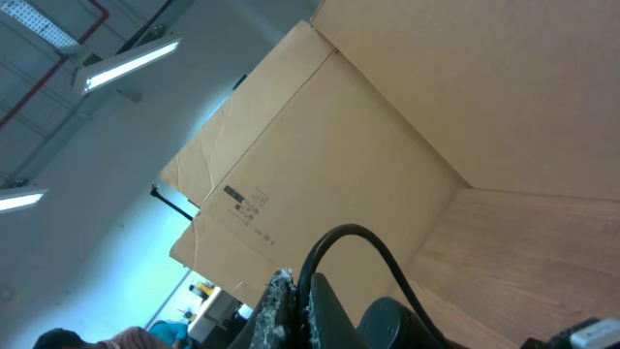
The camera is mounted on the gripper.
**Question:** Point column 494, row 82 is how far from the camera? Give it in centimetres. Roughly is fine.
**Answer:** I'd estimate 63 cm.

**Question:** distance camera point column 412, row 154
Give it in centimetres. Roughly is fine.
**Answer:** 109 cm from the camera.

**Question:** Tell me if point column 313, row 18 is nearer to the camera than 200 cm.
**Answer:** Yes.

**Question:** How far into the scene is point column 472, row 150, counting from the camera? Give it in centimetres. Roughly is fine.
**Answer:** About 87 cm.

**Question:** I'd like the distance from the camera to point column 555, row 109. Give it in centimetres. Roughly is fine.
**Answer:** 58 cm from the camera.

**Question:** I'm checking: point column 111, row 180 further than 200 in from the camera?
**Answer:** No.

